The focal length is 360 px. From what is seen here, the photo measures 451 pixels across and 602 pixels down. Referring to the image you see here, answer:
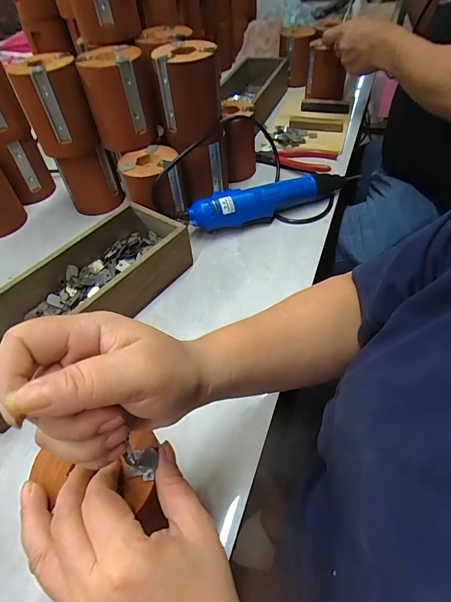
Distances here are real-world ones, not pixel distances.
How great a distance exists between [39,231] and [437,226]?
528 mm

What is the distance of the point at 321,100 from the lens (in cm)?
72.9

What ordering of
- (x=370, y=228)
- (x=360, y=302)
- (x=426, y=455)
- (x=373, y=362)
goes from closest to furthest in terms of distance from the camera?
(x=426, y=455)
(x=373, y=362)
(x=360, y=302)
(x=370, y=228)

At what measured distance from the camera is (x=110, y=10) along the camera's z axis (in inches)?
17.34

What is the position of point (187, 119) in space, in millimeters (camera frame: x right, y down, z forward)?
(-48, -232, 461)

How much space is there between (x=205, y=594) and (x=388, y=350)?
0.166 metres

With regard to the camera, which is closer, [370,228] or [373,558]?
[373,558]

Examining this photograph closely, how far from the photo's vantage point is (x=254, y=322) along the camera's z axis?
25.3 cm

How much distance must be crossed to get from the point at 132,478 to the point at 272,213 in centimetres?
39.6

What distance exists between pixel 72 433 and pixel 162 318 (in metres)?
0.264

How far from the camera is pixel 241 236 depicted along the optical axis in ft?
1.653

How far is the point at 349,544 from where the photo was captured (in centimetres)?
19.5

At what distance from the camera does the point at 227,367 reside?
0.215 meters

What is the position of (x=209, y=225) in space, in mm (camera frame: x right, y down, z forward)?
(-21, -102, 492)

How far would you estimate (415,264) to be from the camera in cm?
24.1

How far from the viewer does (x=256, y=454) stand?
32.6cm

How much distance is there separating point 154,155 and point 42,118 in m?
0.142

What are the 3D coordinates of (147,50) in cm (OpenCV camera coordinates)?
(-9.5, -30.5, 44.2)

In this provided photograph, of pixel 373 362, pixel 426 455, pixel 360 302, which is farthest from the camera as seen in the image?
pixel 360 302

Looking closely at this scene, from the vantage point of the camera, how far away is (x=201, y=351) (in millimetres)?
212

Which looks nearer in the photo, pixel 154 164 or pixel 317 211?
pixel 154 164

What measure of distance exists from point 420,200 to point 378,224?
0.088 meters

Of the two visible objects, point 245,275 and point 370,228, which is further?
point 370,228
